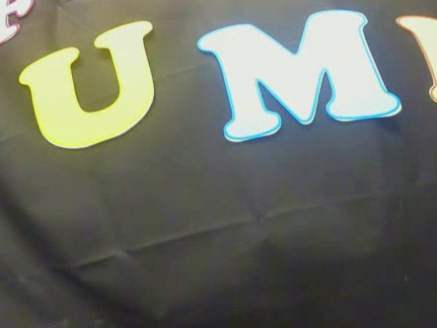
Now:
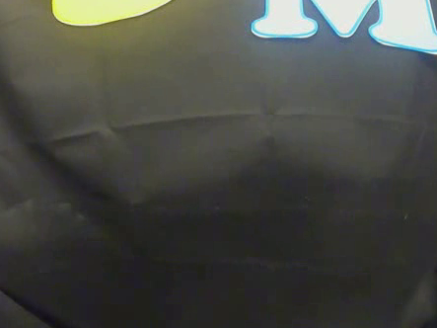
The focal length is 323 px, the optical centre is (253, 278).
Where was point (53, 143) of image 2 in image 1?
[77, 269]
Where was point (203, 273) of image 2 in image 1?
out of view
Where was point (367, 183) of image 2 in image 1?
[363, 257]
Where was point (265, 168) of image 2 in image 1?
[270, 265]
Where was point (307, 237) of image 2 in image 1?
[323, 317]
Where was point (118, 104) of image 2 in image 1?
[126, 226]
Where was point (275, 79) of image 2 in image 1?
[256, 183]
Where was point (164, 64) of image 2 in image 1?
[156, 185]
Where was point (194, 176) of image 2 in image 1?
[209, 282]
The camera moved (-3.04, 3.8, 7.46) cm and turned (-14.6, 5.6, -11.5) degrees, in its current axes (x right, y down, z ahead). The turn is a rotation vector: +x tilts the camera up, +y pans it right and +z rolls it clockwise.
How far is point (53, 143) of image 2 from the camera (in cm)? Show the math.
Match in image 1: (77, 269)
Lens distortion: too large to triangulate
Depth by eye ≈ 53.3 cm
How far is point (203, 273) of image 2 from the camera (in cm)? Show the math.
Match in image 1: out of view, so can't triangulate
Depth by eye ≈ 77.7 cm
